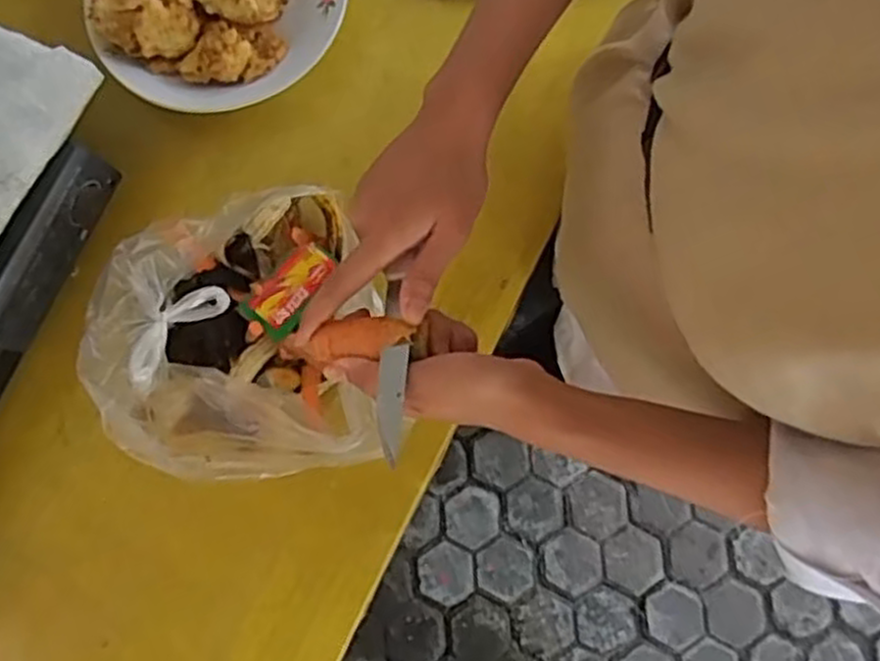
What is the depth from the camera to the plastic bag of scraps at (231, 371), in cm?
54.2
